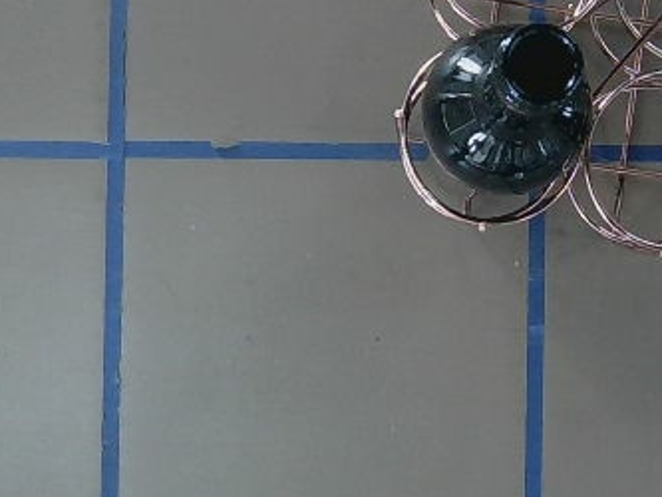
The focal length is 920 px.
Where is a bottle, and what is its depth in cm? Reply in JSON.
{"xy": [509, 92], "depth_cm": 28.6}
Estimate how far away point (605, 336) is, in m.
0.538
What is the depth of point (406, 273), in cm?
53.4
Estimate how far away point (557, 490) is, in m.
0.536
